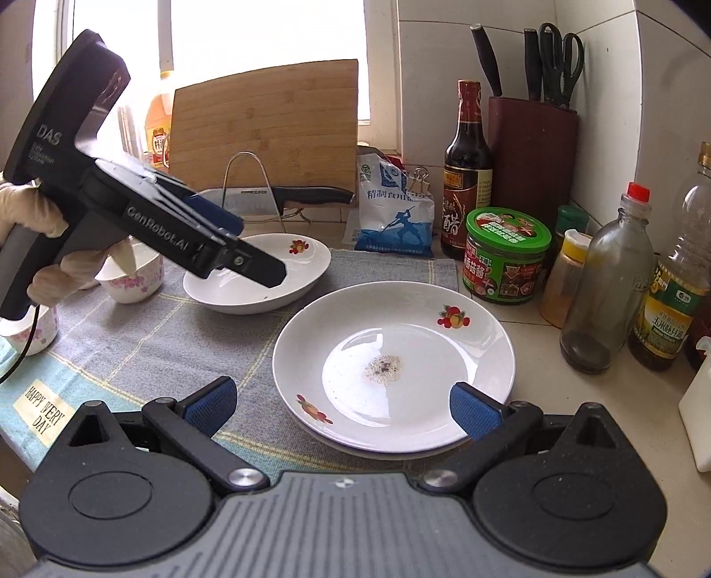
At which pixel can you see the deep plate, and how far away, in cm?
[235,293], 39.2 cm

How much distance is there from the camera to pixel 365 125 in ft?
1.878

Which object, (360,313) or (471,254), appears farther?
(471,254)

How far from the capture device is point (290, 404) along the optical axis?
20.3cm

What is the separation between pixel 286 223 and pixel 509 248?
0.405m

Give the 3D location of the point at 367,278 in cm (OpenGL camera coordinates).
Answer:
(2.7, 3.2, -40.4)

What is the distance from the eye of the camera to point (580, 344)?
0.244m

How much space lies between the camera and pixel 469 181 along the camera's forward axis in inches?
14.75

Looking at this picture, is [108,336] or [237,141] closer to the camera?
[108,336]

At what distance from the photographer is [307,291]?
0.386 meters

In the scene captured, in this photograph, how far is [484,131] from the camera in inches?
14.87

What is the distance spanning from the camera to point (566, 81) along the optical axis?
0.877ft

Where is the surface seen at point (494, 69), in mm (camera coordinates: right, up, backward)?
(199, 313, -323)

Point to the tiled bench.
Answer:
[578,400]

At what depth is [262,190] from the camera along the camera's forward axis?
490 mm

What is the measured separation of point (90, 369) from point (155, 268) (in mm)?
160

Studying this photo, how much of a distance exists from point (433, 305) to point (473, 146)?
8.86 inches

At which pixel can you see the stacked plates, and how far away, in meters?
[445,338], 0.285 meters

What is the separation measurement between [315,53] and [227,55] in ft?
0.655

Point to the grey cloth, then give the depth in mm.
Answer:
[213,329], 336 mm

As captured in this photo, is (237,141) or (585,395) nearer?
(585,395)
